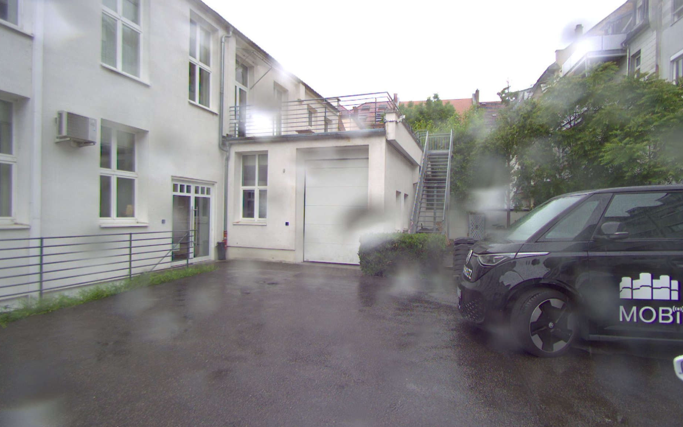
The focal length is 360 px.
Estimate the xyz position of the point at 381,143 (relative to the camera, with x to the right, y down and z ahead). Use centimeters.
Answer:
(119, -200, 1085)

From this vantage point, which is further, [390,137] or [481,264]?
[390,137]

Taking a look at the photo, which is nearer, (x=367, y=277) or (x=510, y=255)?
(x=510, y=255)

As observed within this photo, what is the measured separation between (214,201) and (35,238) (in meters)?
5.58

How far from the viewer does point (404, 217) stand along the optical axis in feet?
50.0

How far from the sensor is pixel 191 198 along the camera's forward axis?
1155cm

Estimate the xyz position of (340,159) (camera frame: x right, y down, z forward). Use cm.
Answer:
(-6, -172, 1204)

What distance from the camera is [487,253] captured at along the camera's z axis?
447cm

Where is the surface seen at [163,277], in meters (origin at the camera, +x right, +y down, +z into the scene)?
(-3.77, 1.30, 7.68)

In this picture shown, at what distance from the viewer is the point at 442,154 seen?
17.9 m

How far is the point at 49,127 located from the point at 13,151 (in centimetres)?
76

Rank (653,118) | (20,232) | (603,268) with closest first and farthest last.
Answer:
(603,268) < (20,232) < (653,118)

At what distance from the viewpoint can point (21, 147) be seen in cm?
705

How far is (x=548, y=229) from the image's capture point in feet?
13.3

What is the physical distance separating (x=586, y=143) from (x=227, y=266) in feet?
46.6

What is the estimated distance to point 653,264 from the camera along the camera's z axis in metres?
3.78

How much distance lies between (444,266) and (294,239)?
15.8 feet

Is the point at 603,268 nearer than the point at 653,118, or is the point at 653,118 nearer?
the point at 603,268

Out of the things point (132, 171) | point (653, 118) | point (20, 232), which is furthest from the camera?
point (653, 118)

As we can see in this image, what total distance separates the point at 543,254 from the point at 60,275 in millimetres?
9003

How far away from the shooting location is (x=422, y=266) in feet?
28.3

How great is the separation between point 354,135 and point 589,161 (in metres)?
9.57

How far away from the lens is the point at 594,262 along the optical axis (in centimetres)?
392
